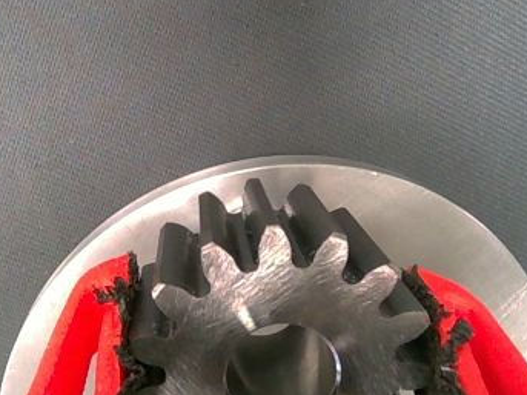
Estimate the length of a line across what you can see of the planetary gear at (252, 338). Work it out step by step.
Actual size ≈ 3.9 cm
Edges: (131, 335), (413, 344)
Size in pixels = √((413 − 131)² + (344 − 335)²) = 282 px
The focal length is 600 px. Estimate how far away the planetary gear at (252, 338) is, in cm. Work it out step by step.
Distance from the camera = focal length × actual size / size in pixels = 600 × 3.9 / 282 = 8.3 cm
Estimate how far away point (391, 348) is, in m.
0.080
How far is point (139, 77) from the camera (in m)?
0.126
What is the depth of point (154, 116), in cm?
12.8
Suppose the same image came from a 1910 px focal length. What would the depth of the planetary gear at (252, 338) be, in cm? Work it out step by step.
Distance from the camera = focal length × actual size / size in pixels = 1910 × 3.9 / 282 = 26.4 cm
